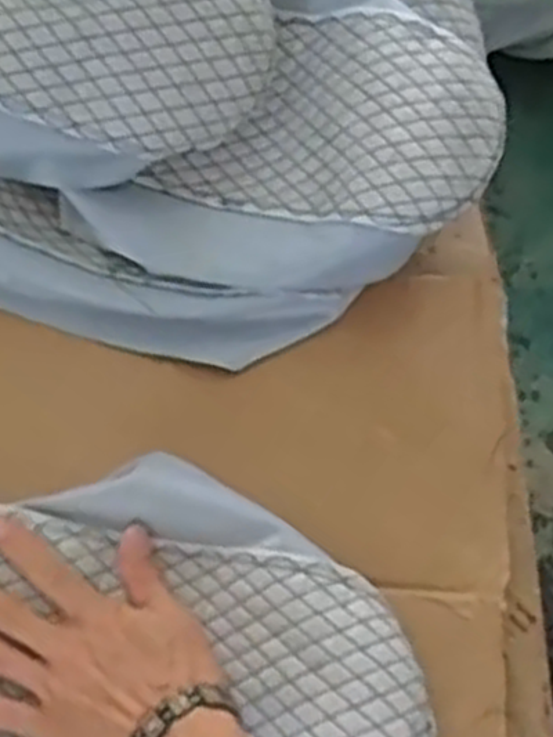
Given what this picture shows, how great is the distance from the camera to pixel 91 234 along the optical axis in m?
0.694

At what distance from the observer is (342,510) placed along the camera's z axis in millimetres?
653

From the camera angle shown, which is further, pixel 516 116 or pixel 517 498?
pixel 516 116

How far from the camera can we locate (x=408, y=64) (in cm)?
64.6

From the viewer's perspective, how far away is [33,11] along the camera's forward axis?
0.615m

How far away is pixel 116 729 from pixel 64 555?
10.6 centimetres

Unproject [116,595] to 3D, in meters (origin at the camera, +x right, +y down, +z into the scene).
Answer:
(-0.094, 0.132, 0.629)

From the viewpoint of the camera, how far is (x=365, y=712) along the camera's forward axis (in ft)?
1.897

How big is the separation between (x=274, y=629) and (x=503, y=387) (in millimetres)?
219

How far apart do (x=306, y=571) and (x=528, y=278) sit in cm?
98.7

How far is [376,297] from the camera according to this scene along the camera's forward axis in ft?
2.288

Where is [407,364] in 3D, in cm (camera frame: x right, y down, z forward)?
(8.3, -0.3, 68.3)

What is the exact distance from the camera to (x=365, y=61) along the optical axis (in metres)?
0.658

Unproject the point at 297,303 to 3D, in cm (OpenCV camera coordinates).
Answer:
(1.3, -4.1, 66.7)

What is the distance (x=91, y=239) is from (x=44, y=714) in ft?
0.959

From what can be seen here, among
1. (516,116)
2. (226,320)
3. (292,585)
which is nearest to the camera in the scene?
(292,585)

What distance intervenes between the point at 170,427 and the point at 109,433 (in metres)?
0.039

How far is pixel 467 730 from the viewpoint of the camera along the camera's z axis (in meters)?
0.627

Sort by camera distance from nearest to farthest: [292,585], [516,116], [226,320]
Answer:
[292,585] < [226,320] < [516,116]

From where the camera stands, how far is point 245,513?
630mm

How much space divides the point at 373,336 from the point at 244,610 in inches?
7.50

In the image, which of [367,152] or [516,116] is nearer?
[367,152]
